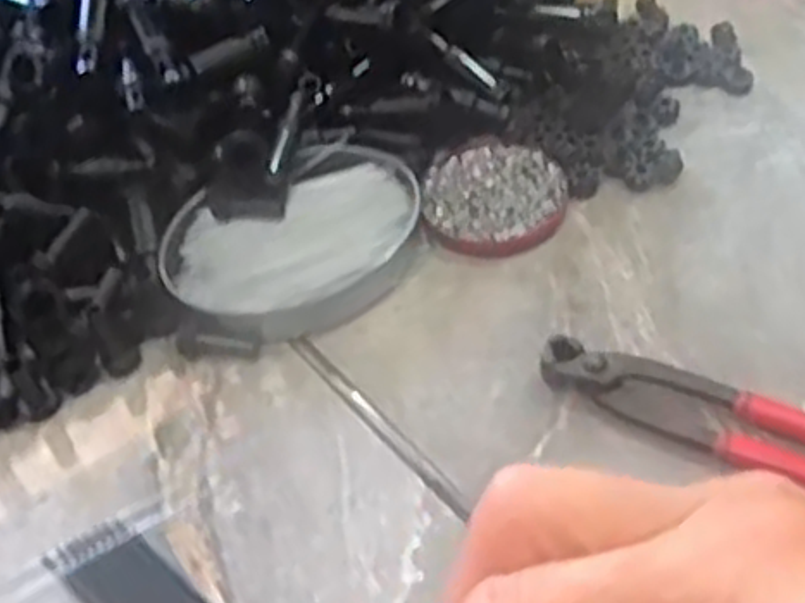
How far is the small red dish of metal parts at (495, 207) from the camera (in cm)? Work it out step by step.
Edges: (421, 200), (569, 200)
Physical size ≈ 8.3 cm
Size in pixels = 569 - 421 = 148 px
Focal length ≈ 1080 px
Distance from the camera = focal length × physical size / size in pixels = 1080 × 8.3 / 148 = 60.6 cm
